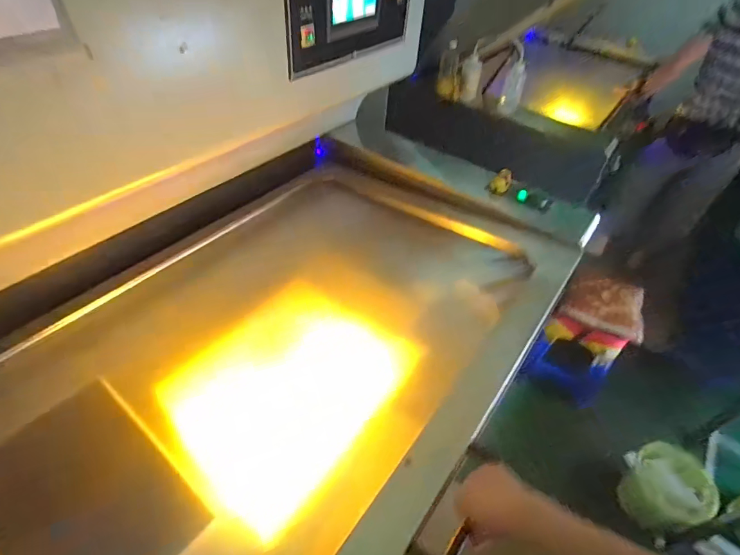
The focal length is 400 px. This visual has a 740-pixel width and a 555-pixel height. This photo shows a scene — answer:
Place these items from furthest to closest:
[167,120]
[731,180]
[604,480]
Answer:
[731,180], [604,480], [167,120]

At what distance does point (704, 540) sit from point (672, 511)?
15.8 cm

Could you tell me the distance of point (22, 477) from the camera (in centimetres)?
69.3

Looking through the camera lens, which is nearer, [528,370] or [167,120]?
[167,120]

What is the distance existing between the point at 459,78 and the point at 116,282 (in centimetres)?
144.5

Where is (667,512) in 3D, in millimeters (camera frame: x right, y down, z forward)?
(1057, 834, 1434)

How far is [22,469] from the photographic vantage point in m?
0.695

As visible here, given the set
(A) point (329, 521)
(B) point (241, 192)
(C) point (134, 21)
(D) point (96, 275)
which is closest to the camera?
(C) point (134, 21)

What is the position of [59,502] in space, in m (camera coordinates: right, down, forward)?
(-0.560, 0.405, 0.728)

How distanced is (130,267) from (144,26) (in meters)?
0.648

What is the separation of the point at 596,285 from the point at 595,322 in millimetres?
145

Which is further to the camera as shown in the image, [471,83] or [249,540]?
[471,83]

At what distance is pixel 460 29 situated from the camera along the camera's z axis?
1554mm

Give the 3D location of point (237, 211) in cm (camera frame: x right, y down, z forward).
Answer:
(-40.3, -20.2, 122.7)

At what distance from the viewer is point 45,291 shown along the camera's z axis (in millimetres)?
913

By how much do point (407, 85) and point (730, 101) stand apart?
135.4 centimetres

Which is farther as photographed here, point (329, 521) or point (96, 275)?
point (96, 275)

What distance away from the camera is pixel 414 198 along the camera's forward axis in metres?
1.285

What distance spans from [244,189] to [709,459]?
2187 mm

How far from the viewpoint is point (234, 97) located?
73.9 cm

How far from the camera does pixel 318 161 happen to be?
4.622ft

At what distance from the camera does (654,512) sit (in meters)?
1.450

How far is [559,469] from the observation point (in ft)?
5.464
